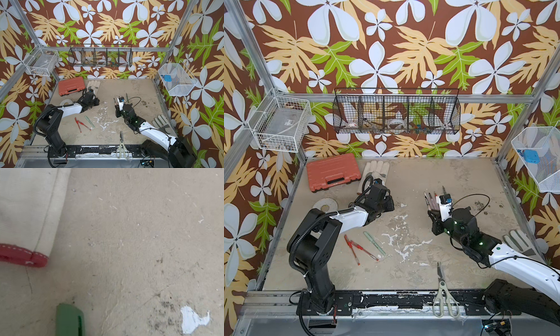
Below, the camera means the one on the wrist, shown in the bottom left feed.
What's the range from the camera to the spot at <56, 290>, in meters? 0.148m from the camera.
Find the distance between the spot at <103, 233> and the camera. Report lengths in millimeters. I'd say 164mm.
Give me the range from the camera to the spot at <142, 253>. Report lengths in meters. It's roughly 0.168m from the lens.
